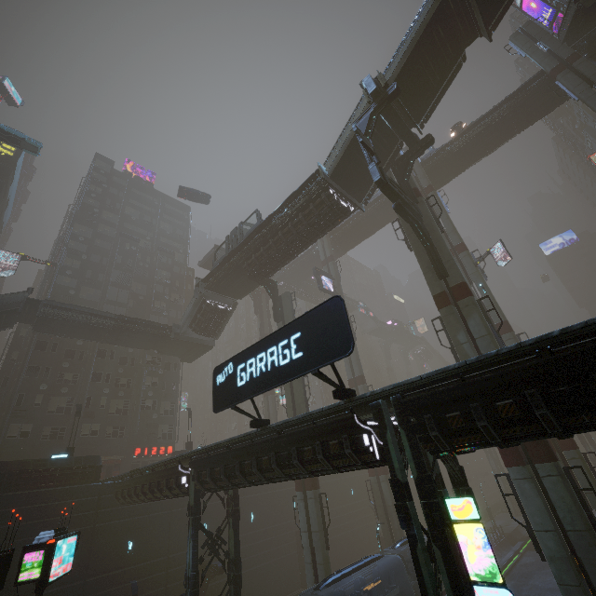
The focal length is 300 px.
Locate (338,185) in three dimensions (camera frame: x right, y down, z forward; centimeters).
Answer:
(323, -896, 2378)

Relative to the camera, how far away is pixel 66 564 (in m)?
13.3

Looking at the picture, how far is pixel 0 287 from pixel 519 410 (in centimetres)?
10200

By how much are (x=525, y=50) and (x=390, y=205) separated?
789 inches

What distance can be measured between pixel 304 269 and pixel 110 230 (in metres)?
32.2

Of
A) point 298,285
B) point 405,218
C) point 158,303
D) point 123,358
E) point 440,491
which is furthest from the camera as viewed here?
point 298,285

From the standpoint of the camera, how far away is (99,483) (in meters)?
24.2

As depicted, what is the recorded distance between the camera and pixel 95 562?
73.0 feet

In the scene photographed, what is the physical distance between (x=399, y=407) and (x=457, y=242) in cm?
2631

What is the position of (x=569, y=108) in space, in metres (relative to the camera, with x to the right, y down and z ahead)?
(56.96, -39.77, 62.53)

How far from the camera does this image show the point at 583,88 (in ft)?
86.7

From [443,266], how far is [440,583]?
16.1m

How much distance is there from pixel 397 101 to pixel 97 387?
140 ft

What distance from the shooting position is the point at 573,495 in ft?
43.0

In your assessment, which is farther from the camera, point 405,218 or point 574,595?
point 405,218

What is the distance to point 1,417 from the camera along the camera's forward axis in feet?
105

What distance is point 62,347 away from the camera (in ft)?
119

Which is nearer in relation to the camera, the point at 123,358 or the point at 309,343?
the point at 309,343

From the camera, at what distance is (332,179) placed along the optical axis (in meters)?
23.2

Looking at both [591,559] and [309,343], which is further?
[591,559]

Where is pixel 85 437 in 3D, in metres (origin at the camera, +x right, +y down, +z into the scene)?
(-23.39, 15.30, 32.75)

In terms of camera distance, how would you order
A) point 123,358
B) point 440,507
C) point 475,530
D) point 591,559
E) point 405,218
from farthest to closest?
point 123,358
point 405,218
point 591,559
point 440,507
point 475,530

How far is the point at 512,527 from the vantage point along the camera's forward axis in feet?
137
